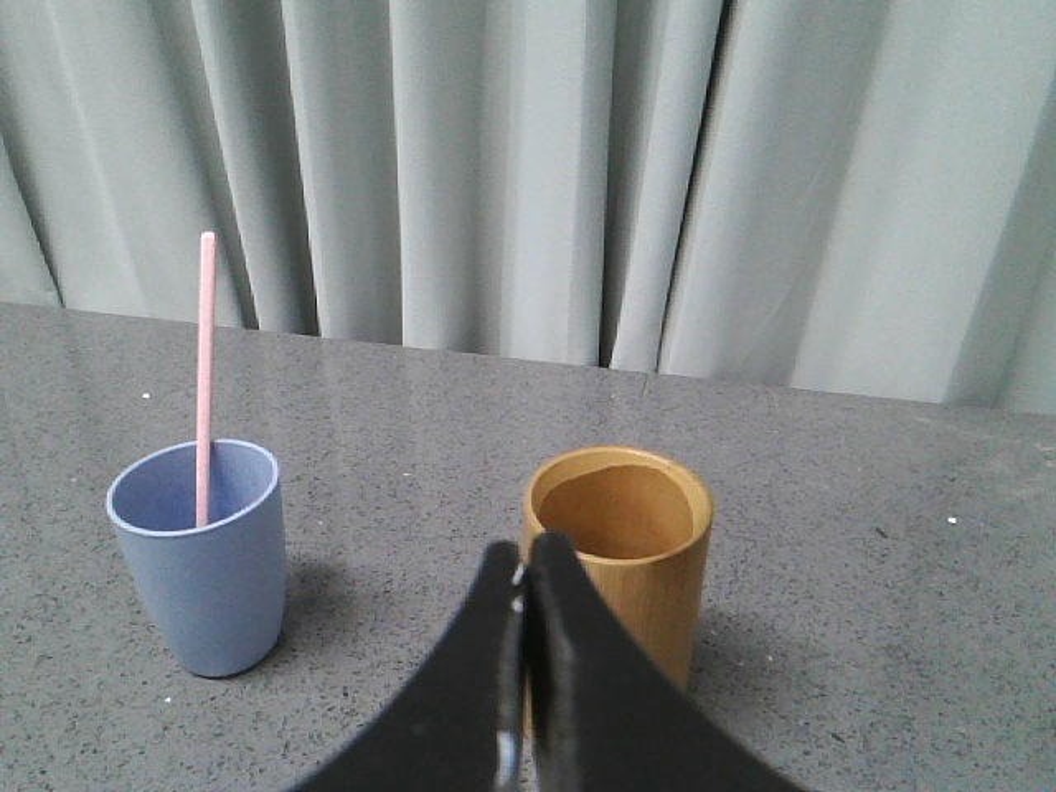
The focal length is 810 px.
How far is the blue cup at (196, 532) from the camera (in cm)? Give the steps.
Real size ~ 12.0 cm
Edge pixels: (188, 442), (209, 677)
Size in pixels = sqrt((209 - 188)**2 + (677 - 442)**2) = 236 px
Distance from the camera = focal length * real size / size in pixels = 810 * 12.0 / 236 = 41.2 cm
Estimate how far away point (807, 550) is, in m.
0.515
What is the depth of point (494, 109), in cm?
68.2
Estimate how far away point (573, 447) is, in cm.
61.5
